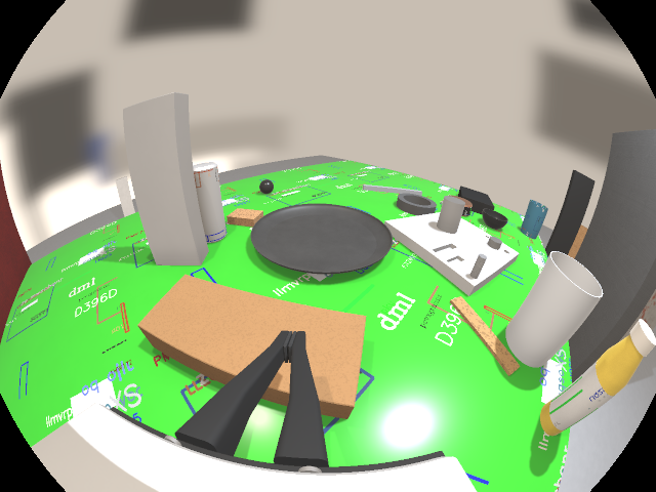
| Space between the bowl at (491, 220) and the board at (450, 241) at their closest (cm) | 9 |
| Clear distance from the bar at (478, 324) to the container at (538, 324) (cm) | 1 |
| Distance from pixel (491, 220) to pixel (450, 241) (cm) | 24 |
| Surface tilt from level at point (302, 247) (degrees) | 0 |
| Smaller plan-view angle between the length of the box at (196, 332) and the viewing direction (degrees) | 80 |
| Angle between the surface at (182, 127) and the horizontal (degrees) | 90 |
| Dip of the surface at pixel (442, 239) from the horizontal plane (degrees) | 1 |
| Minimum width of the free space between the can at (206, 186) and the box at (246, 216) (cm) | 3 |
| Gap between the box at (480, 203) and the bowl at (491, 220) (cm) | 4 |
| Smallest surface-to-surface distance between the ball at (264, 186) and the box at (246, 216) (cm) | 14 |
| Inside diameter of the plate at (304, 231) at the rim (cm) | 24 |
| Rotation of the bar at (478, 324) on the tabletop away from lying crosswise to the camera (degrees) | 75 |
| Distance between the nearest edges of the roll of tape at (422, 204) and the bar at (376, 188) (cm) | 7 |
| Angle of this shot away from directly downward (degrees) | 59 |
